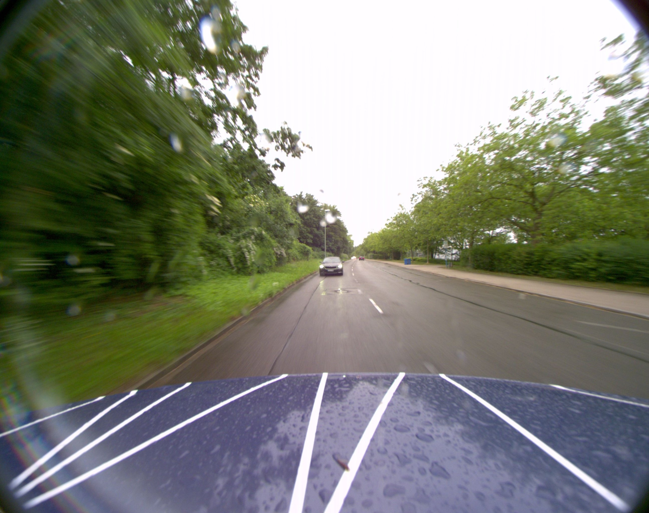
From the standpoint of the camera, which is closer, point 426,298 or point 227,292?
point 227,292

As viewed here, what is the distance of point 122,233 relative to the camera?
171 inches

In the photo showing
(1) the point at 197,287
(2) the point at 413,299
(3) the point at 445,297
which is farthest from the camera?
(3) the point at 445,297

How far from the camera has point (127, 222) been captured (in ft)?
15.9

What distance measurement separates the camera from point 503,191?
1968cm

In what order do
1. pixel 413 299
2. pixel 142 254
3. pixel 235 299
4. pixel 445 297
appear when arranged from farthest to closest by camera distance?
1. pixel 445 297
2. pixel 413 299
3. pixel 235 299
4. pixel 142 254

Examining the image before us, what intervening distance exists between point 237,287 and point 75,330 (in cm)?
512

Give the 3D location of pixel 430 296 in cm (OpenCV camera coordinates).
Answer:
(452, 160, 981)

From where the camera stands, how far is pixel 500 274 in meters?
19.0

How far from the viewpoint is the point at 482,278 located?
56.9 ft

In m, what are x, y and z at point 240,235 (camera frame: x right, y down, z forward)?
(-5.85, -1.66, 15.73)

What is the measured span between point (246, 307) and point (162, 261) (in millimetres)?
2453

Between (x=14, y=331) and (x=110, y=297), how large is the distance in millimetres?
1783

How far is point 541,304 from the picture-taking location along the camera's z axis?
8.47m

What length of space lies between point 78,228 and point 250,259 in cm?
818

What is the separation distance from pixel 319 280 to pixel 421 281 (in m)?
6.86

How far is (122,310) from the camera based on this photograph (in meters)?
5.07

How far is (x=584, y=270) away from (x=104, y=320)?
19.2 metres

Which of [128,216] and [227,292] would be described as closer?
[128,216]

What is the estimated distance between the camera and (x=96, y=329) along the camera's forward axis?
416 cm

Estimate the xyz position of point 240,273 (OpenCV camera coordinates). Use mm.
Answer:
(-4509, 770, 12052)

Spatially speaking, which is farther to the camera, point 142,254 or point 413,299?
point 413,299

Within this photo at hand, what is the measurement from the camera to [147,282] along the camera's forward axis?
614cm
